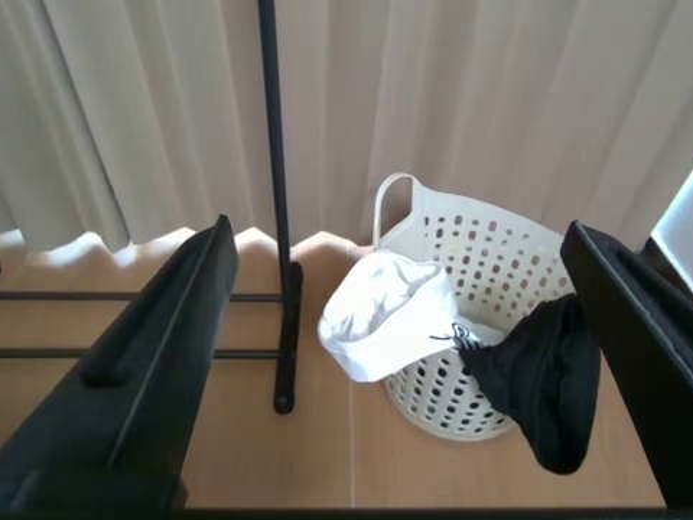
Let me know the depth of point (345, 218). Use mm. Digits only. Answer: 1252
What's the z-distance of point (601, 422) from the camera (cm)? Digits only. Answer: 96.3
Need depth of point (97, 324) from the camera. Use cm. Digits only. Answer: 109.0
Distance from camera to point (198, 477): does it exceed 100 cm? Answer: No.
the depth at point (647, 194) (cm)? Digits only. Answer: 116.9
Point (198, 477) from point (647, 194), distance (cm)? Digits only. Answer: 122.9
